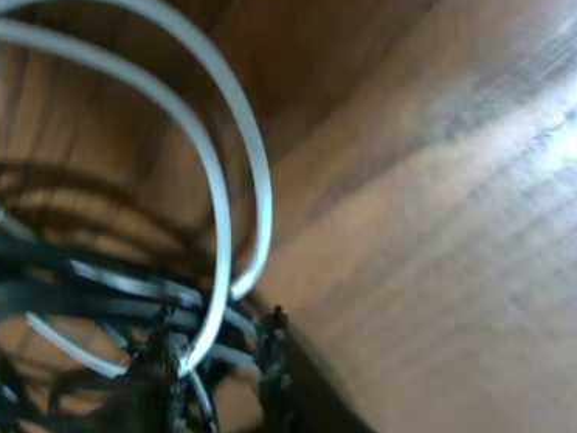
Operator: Looking at this photo, what's the depth of the spot at [297, 218]? In meters, please. Just the number.
Robot: 0.106
Operator: Looking at this photo, what's the depth of the spot at [250, 281]? In meters, please. Just the number.
Robot: 0.117
Operator: Looking at this photo, what's the depth of the spot at [65, 258]? In meters, please. Just the number.
Robot: 0.116
